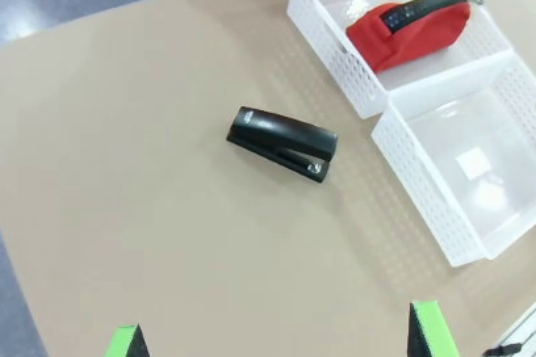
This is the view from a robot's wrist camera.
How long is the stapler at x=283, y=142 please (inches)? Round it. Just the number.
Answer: 4
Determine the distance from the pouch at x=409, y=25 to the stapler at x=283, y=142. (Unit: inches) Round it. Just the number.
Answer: 9
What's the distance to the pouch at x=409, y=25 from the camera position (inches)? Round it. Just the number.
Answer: 21
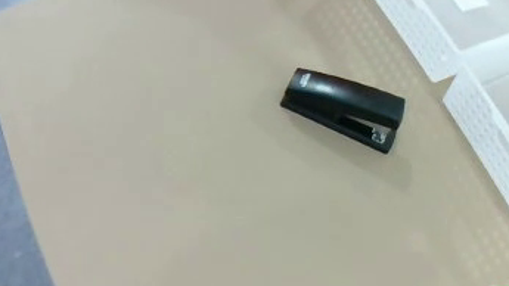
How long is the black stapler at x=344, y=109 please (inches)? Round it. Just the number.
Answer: 4
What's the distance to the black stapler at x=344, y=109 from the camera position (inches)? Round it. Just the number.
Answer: 20
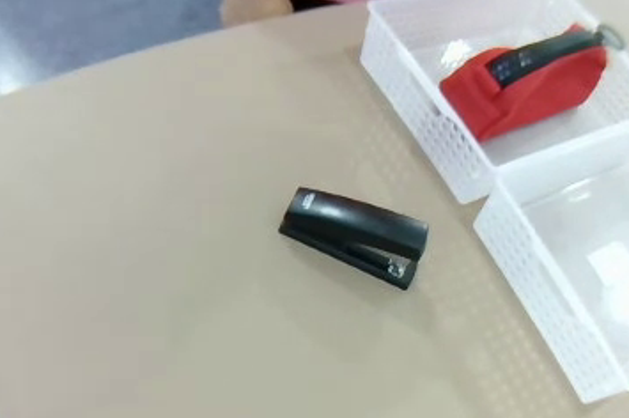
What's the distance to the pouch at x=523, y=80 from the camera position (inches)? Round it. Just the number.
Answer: 21
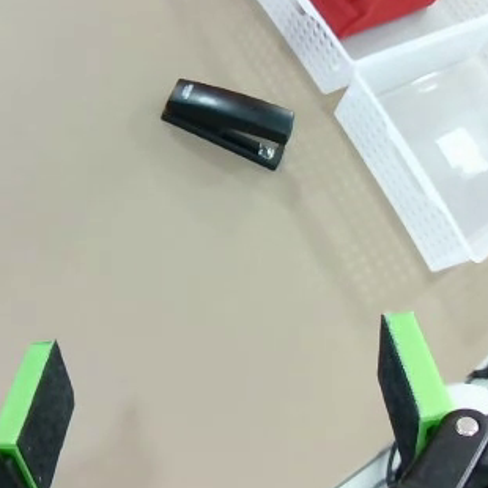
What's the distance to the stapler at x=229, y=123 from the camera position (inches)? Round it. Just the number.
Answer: 20
